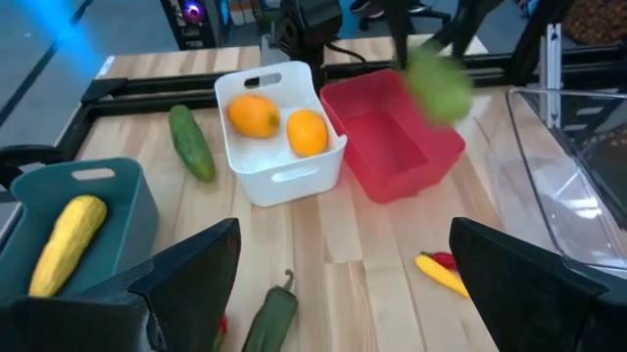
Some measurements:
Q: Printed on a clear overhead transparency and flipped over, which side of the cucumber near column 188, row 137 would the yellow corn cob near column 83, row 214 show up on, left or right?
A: right
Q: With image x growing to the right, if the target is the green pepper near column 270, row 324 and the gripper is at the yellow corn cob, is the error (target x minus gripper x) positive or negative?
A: positive
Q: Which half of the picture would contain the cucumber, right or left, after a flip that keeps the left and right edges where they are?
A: left
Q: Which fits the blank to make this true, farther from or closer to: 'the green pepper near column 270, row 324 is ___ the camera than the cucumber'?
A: closer to
